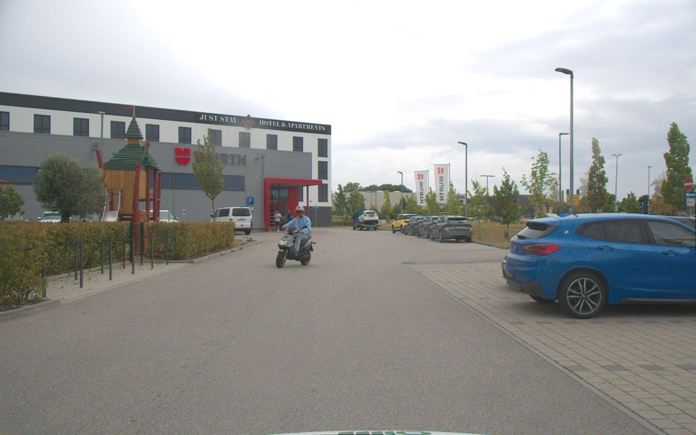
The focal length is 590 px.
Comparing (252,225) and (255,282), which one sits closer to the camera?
(255,282)

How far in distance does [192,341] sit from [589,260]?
19.1ft

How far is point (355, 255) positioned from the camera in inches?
843

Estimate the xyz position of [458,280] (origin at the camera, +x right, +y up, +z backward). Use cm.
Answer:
(246, -148, -1374)

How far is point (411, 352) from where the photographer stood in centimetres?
650

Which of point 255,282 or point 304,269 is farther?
point 304,269

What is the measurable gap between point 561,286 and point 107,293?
25.6 feet

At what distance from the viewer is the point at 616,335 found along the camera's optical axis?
24.4 feet

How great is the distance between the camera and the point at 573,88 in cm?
1952

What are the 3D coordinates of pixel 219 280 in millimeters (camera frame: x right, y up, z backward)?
(-3015, -1420, -13164)

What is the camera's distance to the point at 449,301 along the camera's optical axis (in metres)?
10.3

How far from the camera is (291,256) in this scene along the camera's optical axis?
17027 mm

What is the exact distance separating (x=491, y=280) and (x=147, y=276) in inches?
312

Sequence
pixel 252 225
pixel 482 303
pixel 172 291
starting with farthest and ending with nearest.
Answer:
pixel 252 225 → pixel 172 291 → pixel 482 303

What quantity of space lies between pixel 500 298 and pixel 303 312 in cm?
394

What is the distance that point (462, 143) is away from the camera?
37.7 metres

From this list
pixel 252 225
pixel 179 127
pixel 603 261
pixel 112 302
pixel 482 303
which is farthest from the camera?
pixel 179 127

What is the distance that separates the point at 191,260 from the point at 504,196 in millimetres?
29374

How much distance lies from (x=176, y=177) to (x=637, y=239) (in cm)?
4151

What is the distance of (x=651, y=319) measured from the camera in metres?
8.54

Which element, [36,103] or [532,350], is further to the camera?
[36,103]

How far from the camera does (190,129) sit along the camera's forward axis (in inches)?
3020

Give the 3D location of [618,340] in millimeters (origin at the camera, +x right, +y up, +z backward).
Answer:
(3267, -1485, -7232)
